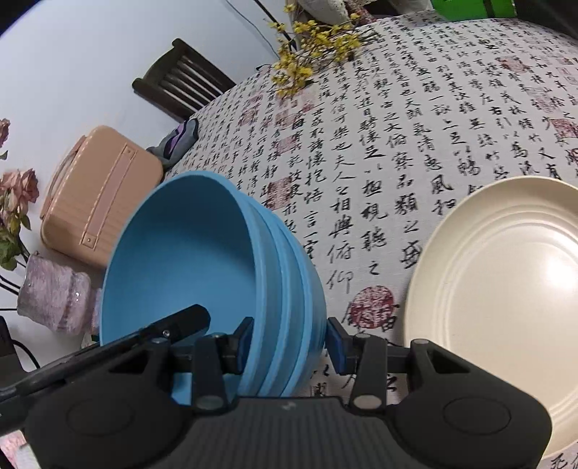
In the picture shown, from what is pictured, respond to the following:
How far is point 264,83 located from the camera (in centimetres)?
54.5

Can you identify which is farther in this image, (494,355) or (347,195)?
(347,195)

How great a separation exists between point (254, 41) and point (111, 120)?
1.350 m

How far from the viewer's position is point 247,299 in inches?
6.85

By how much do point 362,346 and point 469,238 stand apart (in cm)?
14.9

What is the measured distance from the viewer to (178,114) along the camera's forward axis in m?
0.852

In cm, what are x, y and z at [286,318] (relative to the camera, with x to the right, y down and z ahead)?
(-0.1, 2.2, 10.3)

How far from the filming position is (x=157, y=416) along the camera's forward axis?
0.046 m

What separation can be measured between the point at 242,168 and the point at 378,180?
0.245 m

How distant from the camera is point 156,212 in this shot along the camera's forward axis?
0.519ft

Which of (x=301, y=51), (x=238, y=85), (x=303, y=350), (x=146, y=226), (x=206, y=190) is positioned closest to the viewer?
(x=303, y=350)

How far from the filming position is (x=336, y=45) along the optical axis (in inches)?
15.05

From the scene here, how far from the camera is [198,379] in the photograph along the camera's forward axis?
6.6cm

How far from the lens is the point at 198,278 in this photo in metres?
0.186

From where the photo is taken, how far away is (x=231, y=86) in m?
1.065

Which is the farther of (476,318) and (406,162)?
(406,162)

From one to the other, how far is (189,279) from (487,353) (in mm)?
232

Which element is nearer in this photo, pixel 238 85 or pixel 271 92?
pixel 271 92

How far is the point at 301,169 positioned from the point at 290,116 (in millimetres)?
143

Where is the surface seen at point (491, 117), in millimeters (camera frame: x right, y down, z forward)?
(237, -168, 214)

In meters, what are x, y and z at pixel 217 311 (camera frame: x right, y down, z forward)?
(-0.051, 0.036, 0.182)

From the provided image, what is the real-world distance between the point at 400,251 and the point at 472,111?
0.685 ft

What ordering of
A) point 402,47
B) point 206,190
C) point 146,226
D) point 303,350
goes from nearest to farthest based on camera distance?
1. point 303,350
2. point 206,190
3. point 146,226
4. point 402,47
